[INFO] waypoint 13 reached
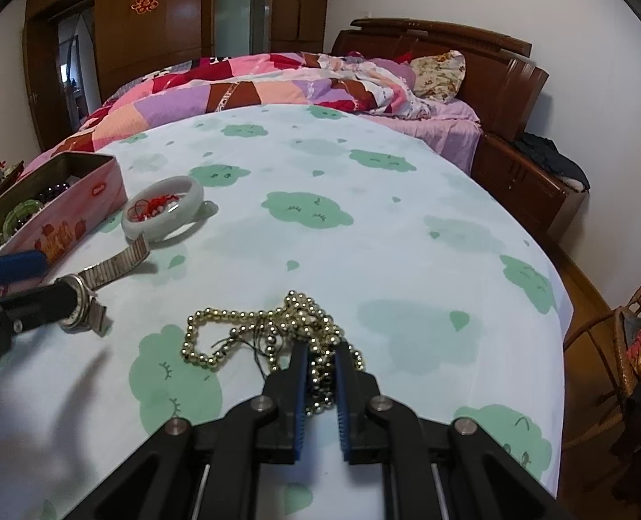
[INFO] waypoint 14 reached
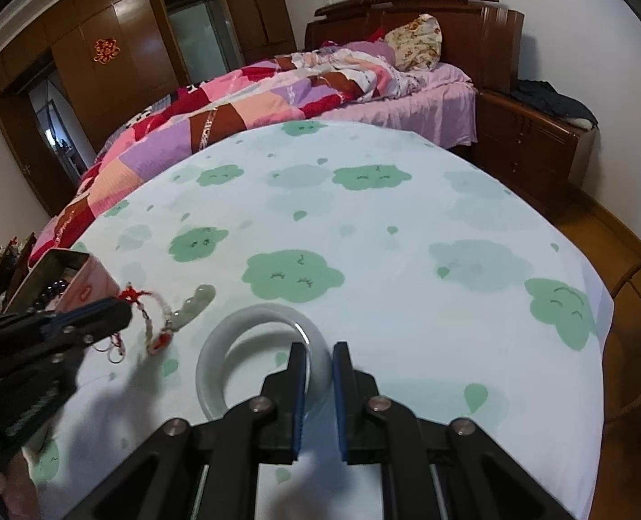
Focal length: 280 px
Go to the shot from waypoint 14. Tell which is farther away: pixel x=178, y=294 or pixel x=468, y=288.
Pixel x=178, y=294.

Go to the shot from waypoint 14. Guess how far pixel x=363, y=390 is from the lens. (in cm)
Around 8.6cm.

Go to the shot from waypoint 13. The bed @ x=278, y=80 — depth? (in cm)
Around 89.1cm.

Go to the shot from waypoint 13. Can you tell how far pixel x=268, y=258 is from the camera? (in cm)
Around 16.9cm.

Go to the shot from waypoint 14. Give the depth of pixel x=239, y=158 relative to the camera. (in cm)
Around 33.1cm.

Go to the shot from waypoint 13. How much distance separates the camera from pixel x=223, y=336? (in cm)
Around 12.7cm.

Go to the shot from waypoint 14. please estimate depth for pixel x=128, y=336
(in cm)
Around 17.3cm.

